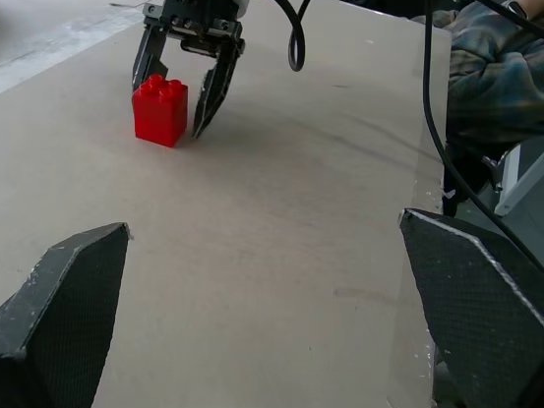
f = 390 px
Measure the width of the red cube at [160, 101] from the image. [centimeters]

It measures about 3.9 centimeters.

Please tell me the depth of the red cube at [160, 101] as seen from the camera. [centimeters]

About 27.1 centimeters from the camera.

